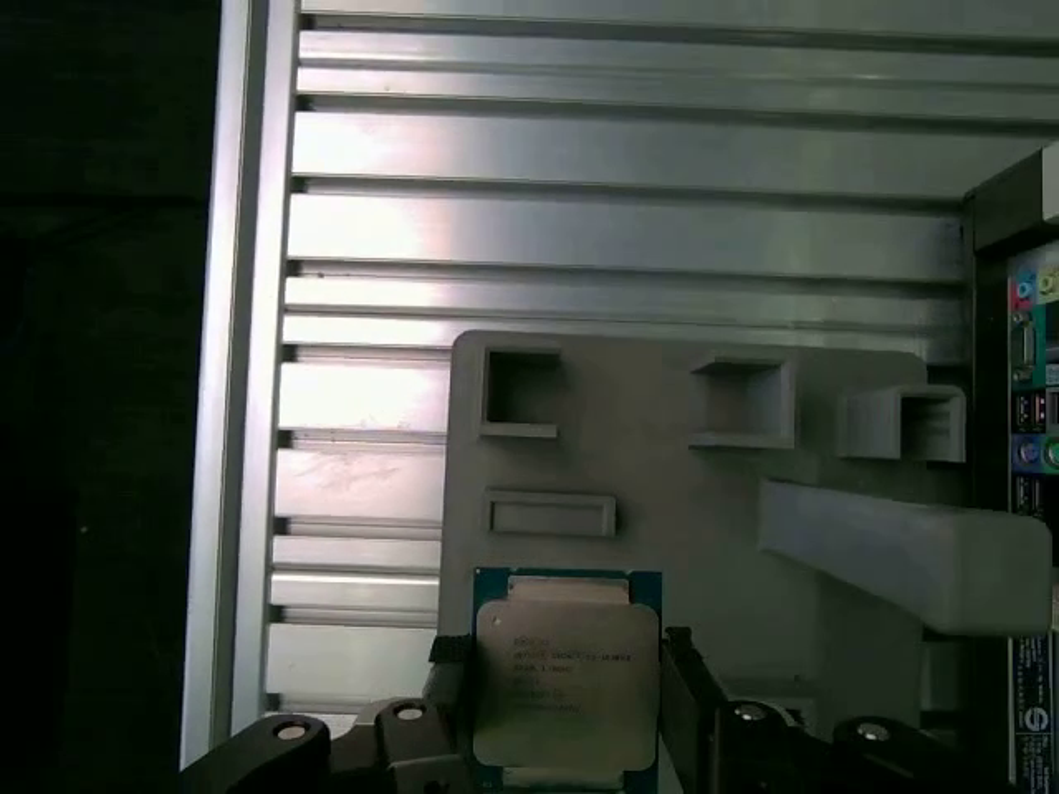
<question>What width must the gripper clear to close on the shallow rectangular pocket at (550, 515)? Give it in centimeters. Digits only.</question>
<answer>2</answer>
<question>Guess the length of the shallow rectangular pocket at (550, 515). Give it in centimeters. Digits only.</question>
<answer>5</answer>
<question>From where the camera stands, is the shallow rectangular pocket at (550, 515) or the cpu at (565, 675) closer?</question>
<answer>cpu</answer>
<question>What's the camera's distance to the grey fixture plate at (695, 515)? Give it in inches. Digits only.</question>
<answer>12</answer>
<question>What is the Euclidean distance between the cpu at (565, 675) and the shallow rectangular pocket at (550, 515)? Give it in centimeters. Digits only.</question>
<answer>13</answer>
